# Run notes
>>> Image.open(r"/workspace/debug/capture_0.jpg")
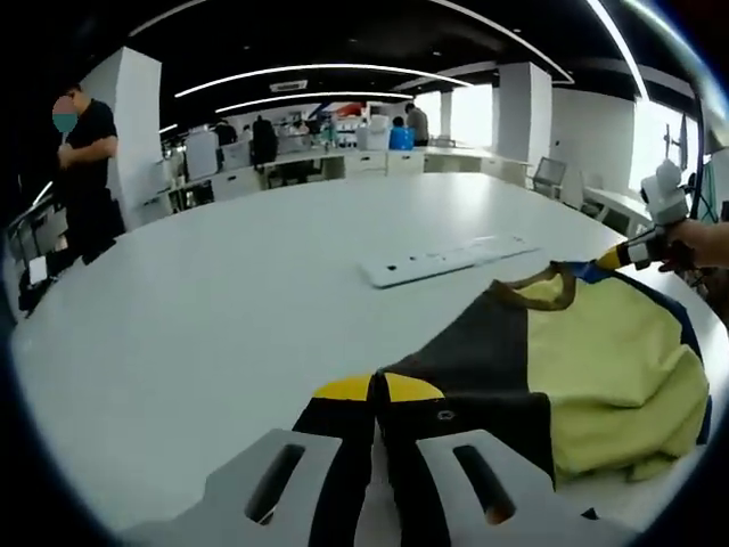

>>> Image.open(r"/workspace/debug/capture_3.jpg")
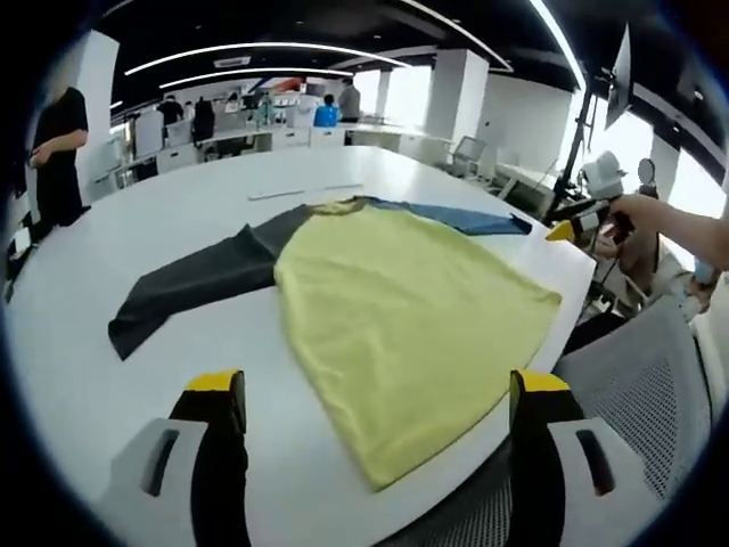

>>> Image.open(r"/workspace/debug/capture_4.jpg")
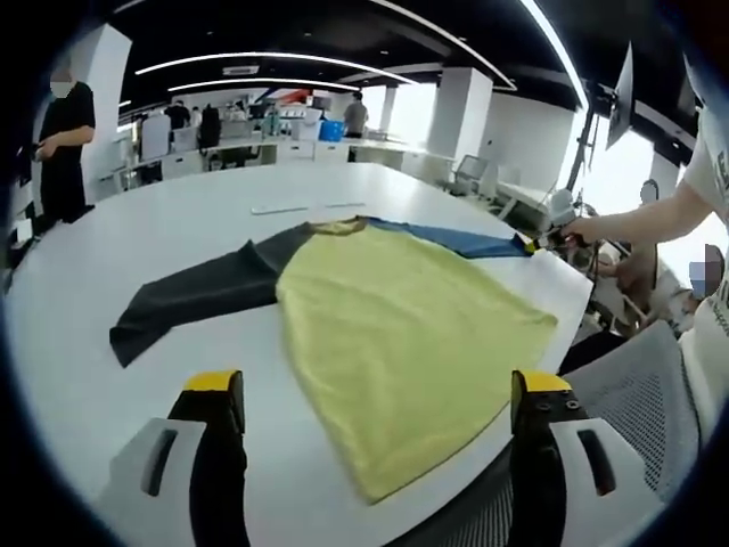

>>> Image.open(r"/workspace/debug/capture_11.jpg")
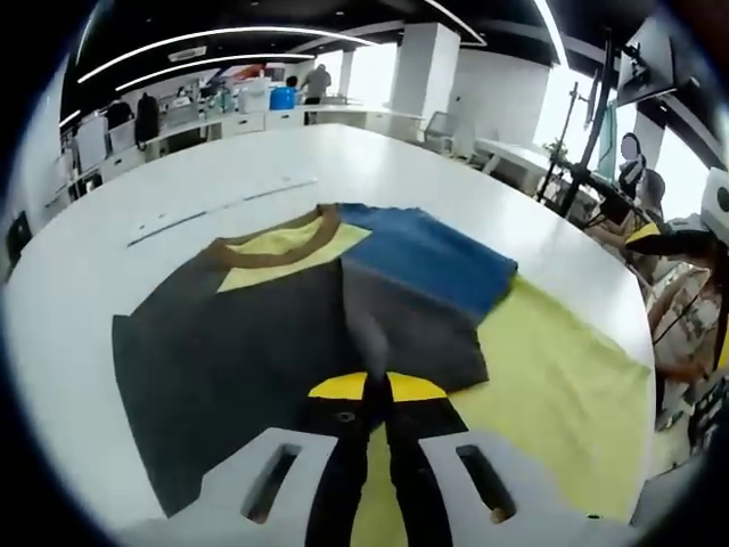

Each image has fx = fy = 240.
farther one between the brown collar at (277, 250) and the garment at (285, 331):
The brown collar.
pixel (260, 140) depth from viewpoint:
59.4cm.
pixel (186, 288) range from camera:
15.2cm.
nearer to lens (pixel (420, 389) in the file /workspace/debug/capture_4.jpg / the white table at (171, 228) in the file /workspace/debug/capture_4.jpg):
Pixel (420, 389) in the file /workspace/debug/capture_4.jpg.
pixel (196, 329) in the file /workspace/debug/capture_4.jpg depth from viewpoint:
21.5cm.
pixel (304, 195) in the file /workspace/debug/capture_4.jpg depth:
63.4cm.
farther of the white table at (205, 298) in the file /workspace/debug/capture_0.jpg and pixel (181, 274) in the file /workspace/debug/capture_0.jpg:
Pixel (181, 274) in the file /workspace/debug/capture_0.jpg.
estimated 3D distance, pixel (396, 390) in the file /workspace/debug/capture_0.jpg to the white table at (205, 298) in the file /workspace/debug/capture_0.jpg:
26.1cm.
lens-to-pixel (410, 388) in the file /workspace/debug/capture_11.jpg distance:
9.3cm.
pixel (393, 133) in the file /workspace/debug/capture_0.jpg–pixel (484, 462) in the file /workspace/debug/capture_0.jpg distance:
253.1cm.
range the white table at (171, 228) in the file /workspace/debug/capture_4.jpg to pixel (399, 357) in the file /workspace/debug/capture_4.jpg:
53.8cm.
